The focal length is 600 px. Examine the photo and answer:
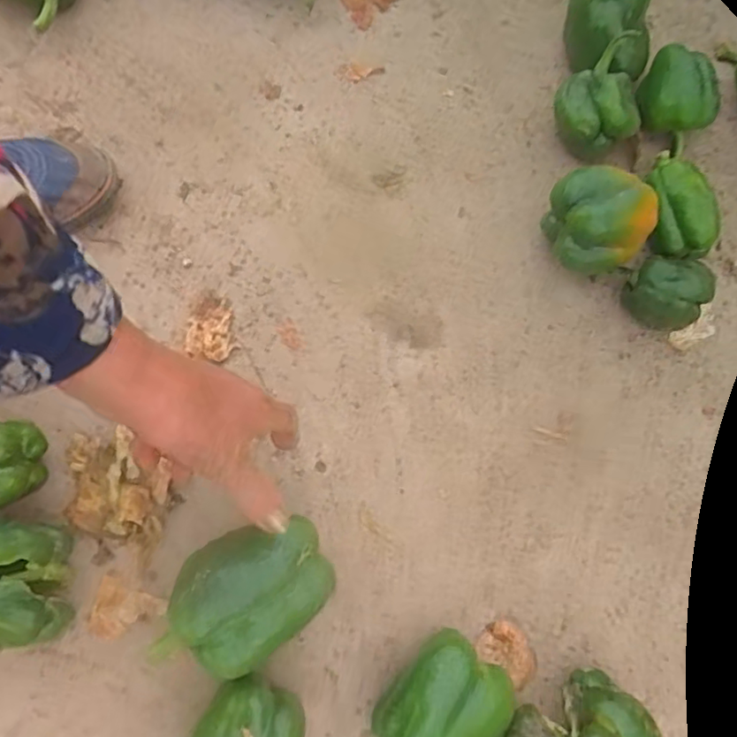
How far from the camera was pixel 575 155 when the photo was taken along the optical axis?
0.501m

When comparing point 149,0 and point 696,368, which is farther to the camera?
point 149,0

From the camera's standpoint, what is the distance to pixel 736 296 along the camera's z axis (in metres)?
0.488

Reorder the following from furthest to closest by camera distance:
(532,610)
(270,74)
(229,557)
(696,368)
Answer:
(270,74) → (696,368) → (532,610) → (229,557)

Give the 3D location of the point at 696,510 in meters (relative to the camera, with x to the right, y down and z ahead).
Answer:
(0.241, 0.104, 0.436)

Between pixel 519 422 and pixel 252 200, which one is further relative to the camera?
pixel 252 200

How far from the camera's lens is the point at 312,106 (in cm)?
53.3

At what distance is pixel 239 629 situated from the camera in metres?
0.343

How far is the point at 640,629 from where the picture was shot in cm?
41.2

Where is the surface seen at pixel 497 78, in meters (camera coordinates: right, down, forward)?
(0.114, -0.257, 0.532)

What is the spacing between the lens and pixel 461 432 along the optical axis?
45.2cm

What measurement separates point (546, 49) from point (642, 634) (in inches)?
19.14

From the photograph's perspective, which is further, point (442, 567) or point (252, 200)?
point (252, 200)

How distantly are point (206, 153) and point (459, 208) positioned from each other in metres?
0.225

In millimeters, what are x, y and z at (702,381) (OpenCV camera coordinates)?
(264, 10, 469)

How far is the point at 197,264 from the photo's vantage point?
1.607ft

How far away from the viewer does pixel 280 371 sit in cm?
45.9

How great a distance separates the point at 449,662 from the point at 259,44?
1.743ft

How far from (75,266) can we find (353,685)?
1.034 ft

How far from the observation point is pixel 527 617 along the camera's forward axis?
0.412 m

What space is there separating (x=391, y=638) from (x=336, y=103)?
0.443 meters

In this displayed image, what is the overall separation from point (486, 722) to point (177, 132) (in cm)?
51.4

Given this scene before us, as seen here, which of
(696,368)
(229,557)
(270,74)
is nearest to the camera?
(229,557)
